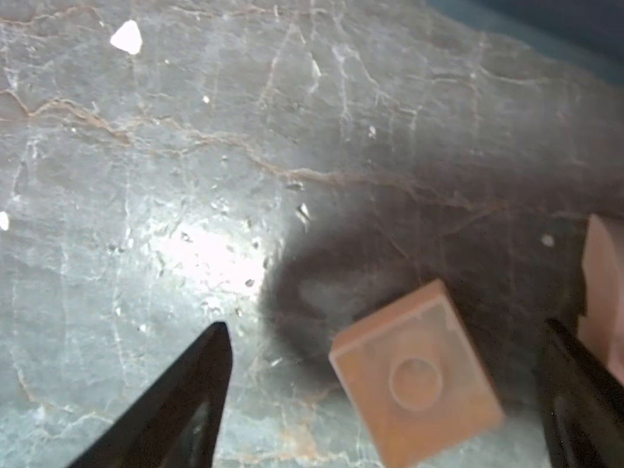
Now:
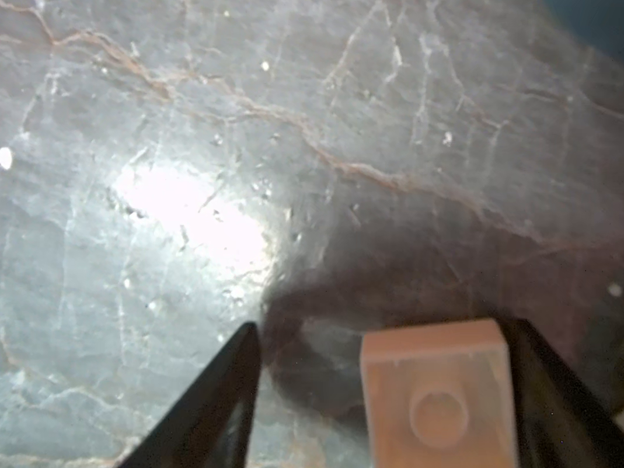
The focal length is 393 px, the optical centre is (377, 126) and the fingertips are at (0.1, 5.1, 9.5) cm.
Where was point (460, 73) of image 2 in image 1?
[373, 72]
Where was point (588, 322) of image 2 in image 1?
[529, 274]
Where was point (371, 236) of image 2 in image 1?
[320, 231]
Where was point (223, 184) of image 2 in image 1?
[187, 208]
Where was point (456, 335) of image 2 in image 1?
[408, 305]
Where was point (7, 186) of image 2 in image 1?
[8, 245]
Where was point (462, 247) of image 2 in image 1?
[402, 226]
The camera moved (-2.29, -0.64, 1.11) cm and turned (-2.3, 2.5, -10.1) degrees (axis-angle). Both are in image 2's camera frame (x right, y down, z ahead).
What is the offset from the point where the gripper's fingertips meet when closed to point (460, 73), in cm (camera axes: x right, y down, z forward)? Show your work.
Same point in image 1: (373, 72)
Lens distortion: small
Without the rotation = (373, 72) rotated by (2.3, -2.5, 10.1) degrees = (367, 54)
Shift in x = 367 − 460 = -93 px
Pixels from centre = 367 − 377 = -10 px
Depth = (focal length × move right − pixels from centre × move ahead) ÷ shift = (393 × (-2.29) − (-10) × 1.11) ÷ (-93) = (-899.97 − (-11.1)) ÷ (-93) = -888.87 ÷ (-93) = 9.6 cm
Right of the camera = (x − centre x) × depth ÷ focal length = (460 − 377) × 9.6 ÷ 393 = 2.0 cm
Down from the camera = (y − centre y) × depth ÷ focal length = (73 − 126) × 9.6 ÷ 393 = -1.3 cm
Offset = (right, down, depth) − fingertips = (2.0, -1.3, 9.6) − (0.1, 5.1, 9.5) = (1.9, -6.4, 0.1) cm
Between the fingers? no
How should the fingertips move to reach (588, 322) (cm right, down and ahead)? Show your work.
Same point in image 1: (529, 274)
Lens distortion: small
Without the rotation = (529, 274) rotated by (2.3, -2.5, 10.1) degrees = (482, 276)
Shift in x = 482 − 588 = -106 px
Pixels from centre = 482 − 377 = 105 px
Depth = (focal length × move right − pixels from centre × move ahead) ÷ shift = (393 × (-2.29) − 105 × 1.11) ÷ (-106) = (-899.97 − 116.55) ÷ (-106) = -1016.52 ÷ (-106) = 9.6 cm
Right of the camera ≈ 5.2 cm
Down from the camera ≈ 4.5 cm
Offset = (right, down, depth) − fingertips = (5.2, 4.5, 9.6) − (0.1, 5.1, 9.5) = (5.1, -0.6, 0.1) cm
Between the fingers? no
